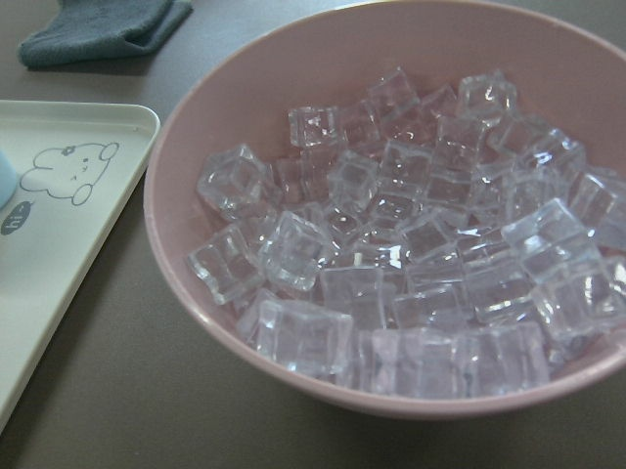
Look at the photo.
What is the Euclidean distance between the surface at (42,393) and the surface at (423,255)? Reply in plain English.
The surface at (42,393) and the surface at (423,255) are 20.3 centimeters apart.

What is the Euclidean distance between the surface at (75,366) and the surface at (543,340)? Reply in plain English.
The surface at (75,366) and the surface at (543,340) are 22.1 centimeters apart.

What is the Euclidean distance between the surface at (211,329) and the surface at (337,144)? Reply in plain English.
The surface at (211,329) and the surface at (337,144) are 13.9 centimeters apart.

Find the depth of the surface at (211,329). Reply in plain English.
The camera sees the surface at (211,329) at a depth of 13.4 centimeters.

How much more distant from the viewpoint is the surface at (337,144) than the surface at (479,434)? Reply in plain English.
The surface at (337,144) is more remote from the camera than the surface at (479,434) by 4.5 centimeters.

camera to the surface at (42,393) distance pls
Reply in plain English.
The surface at (42,393) sits 23.0 centimeters from the camera.

